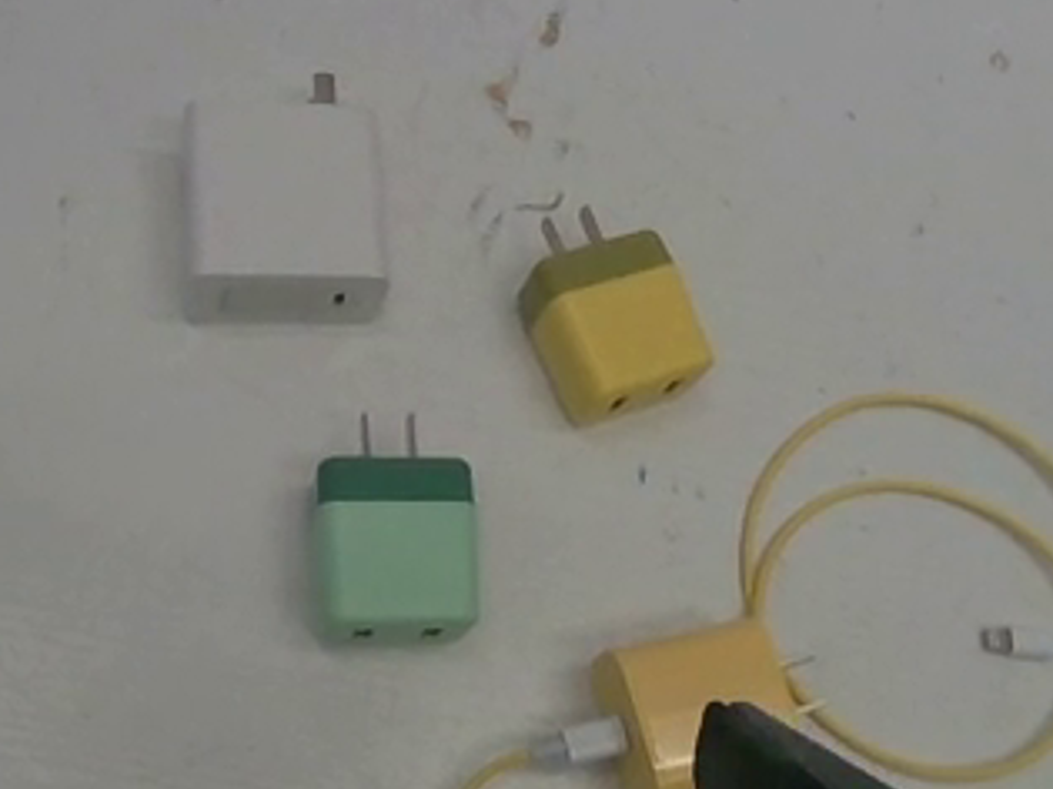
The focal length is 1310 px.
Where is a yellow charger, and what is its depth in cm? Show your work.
Pixel: (606, 302)
Edge pixels: (579, 248), (648, 404)
Apparent size = √((648 − 579)² + (404 − 248)²) = 171 px
Real size ≈ 4.8 cm
Depth = focal length × real size ÷ apparent size = 1310 × 4.8 ÷ 171 = 36.8 cm
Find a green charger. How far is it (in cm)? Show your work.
Pixel: (396, 570)
Edge pixels: (394, 456), (394, 643)
Apparent size = 643 − 456 = 187 px
Real size ≈ 4.8 cm
Depth = focal length × real size ÷ apparent size = 1310 × 4.8 ÷ 187 = 33.6 cm
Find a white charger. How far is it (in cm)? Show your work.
Pixel: (285, 202)
Edge pixels: (285, 101), (285, 319)
Apparent size = 319 − 101 = 218 px
Real size ≈ 6.2 cm
Depth = focal length × real size ÷ apparent size = 1310 × 6.2 ÷ 218 = 37.3 cm
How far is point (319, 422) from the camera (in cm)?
36.5
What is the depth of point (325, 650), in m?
0.345
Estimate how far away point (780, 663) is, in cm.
33.8
